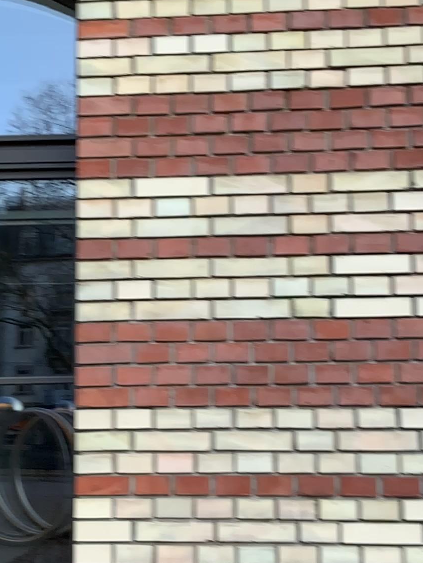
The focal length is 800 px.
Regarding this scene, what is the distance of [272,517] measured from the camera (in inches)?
98.6

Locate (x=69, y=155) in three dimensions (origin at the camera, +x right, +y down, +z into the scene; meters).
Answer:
(-0.53, -0.47, 3.00)

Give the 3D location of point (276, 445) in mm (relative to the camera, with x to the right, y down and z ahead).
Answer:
(208, 526, 2540)

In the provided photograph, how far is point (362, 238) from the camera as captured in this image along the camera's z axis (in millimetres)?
2637

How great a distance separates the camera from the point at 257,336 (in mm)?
2601

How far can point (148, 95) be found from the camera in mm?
2751

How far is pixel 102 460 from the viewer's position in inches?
101

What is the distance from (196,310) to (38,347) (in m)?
0.65

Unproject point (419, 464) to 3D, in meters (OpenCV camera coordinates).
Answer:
(0.66, 0.58, 2.50)

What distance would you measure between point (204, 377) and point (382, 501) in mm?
685

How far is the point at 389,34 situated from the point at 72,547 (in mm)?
1994

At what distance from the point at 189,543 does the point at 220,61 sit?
63.2 inches

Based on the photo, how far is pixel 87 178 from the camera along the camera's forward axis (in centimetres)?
271

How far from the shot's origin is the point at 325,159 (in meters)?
2.68

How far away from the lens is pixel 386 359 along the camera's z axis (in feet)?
8.44

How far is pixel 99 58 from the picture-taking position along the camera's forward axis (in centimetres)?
277
